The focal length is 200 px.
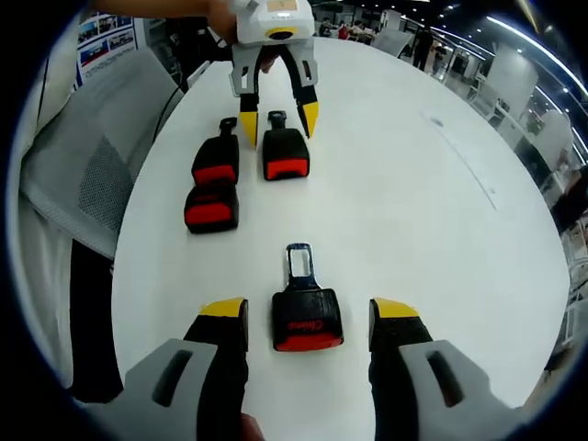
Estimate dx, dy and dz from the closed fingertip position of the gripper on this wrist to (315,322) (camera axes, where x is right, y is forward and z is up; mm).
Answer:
(7, -8, -7)

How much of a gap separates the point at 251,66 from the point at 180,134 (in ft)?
0.598

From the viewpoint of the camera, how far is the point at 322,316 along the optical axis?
120 millimetres

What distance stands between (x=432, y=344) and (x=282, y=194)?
18.4cm

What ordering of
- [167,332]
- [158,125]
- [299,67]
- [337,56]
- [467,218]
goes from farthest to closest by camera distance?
1. [337,56]
2. [158,125]
3. [467,218]
4. [299,67]
5. [167,332]

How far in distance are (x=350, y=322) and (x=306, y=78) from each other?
0.851 ft

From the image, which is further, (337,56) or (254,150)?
(337,56)

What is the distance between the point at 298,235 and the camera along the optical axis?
17.9cm

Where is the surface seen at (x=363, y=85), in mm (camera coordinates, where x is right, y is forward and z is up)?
(171, 413, 359)

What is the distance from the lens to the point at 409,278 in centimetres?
16.0

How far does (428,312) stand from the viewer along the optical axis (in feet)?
0.462

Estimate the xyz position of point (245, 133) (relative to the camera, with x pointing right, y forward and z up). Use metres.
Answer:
(-0.079, 0.261, 0.128)

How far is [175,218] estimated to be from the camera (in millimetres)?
181

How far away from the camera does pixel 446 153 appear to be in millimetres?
289

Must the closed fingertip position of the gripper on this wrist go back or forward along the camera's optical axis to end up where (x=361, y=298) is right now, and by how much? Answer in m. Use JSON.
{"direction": "forward", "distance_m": 0.025}

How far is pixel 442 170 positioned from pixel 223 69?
2.402 feet

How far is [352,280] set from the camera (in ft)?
0.520

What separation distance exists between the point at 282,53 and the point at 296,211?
19.4 centimetres

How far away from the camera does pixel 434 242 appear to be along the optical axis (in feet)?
0.599

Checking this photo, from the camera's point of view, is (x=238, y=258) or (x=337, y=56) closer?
(x=238, y=258)

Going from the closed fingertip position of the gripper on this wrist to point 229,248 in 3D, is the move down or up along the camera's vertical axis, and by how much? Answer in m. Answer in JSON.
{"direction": "up", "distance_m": 0.036}

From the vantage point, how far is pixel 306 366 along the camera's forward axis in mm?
119

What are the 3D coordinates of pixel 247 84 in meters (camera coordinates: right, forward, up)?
(-0.058, 0.176, 0.152)

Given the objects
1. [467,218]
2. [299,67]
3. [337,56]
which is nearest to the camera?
[299,67]

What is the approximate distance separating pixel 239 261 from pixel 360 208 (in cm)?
13.2

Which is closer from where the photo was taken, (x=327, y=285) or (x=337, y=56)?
(x=327, y=285)

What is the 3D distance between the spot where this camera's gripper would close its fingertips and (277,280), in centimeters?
3.9
